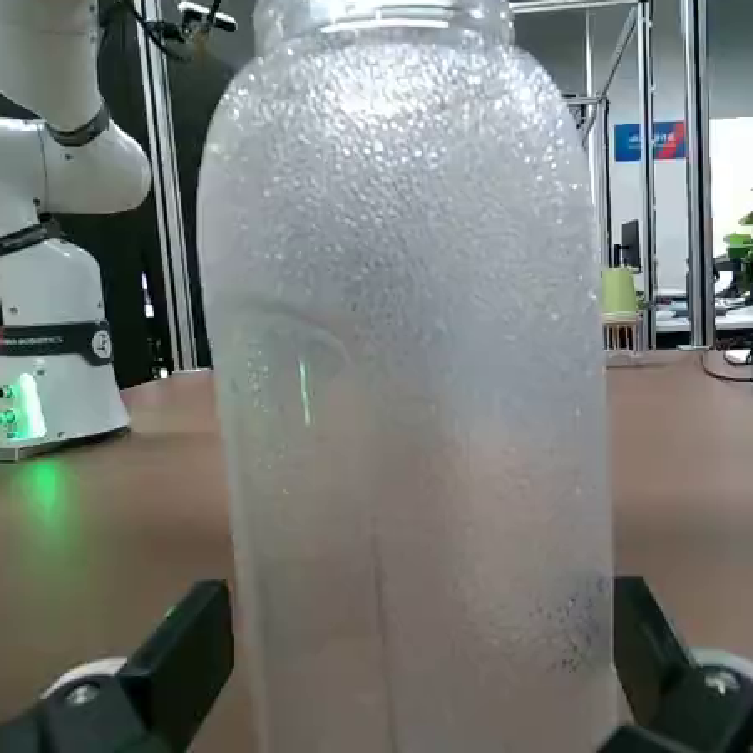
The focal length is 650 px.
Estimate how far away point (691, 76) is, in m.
1.343
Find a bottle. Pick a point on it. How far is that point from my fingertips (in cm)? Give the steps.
Where the fingertips would meet: pixel (428, 581), depth ≈ 15.6 cm
Bottle: pixel (397, 216), depth ≈ 11.4 cm
Ahead = object depth - fingertip depth = 11.4 - 15.6 = -4.2 cm
Right of the fingertips ≈ -0.3 cm
Down from the fingertips ≈ -7.9 cm
Distance = √(ahead² + right² + down²) = √((-4.2)² + (-0.3)² + (-7.9)²) = 9.0 cm
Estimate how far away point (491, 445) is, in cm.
12.2
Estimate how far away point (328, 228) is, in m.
0.115
